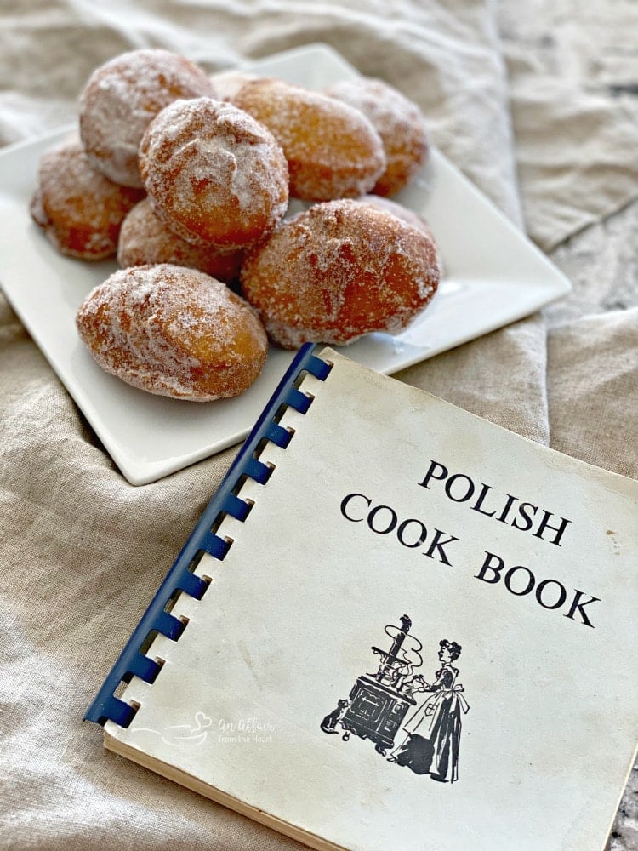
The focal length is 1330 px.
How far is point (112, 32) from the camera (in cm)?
67.1
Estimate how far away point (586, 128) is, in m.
0.677
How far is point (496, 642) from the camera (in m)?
0.452
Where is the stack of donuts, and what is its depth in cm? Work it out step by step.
Position in the image: (235, 219)
Opposite edges: (34, 219), (418, 219)
Size in pixels = 418 − 34 = 384 px
Physical size ≈ 14.7 cm
Depth = focal length × physical size ÷ size in pixels = 1330 × 14.7 ÷ 384 = 50.9 cm
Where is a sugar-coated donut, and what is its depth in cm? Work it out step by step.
Position in the image: (339, 274)
Opposite edges: (242, 291), (435, 259)
Size in pixels = √((435 − 242)² + (291 − 259)²) = 196 px
Physical size ≈ 7.4 cm
Depth = focal length × physical size ÷ size in pixels = 1330 × 7.4 ÷ 196 = 50.2 cm
